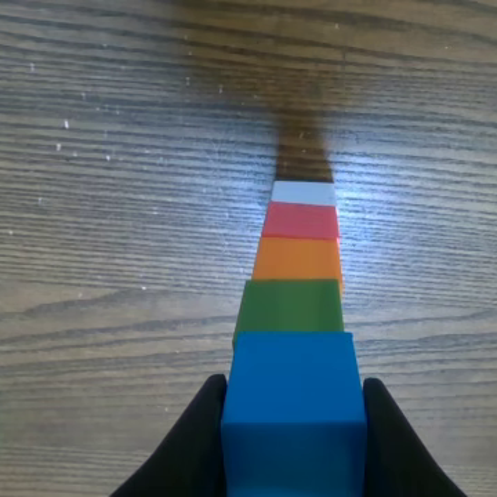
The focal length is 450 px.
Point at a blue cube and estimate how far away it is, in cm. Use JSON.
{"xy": [293, 420], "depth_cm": 7.9}
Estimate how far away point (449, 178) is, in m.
0.19
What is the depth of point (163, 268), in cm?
21.3
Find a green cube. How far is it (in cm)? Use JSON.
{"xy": [287, 304], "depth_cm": 11.7}
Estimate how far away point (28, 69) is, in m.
0.17
